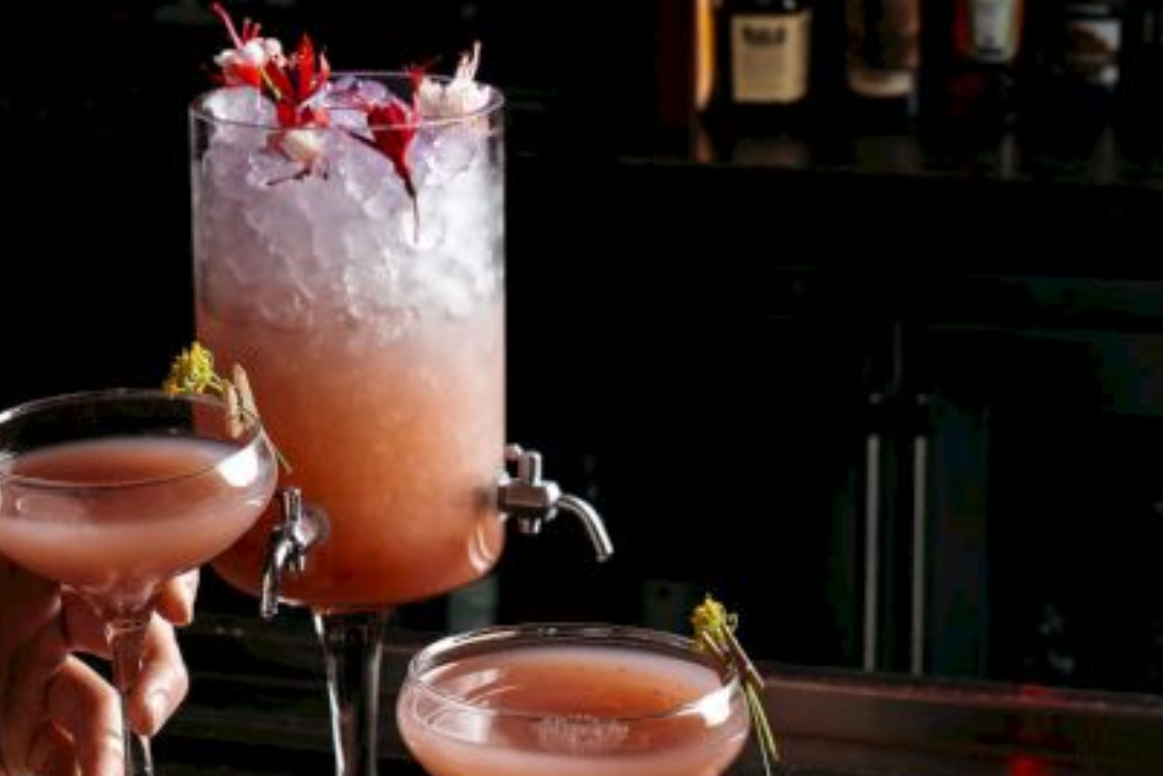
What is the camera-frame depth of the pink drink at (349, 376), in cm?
152.1
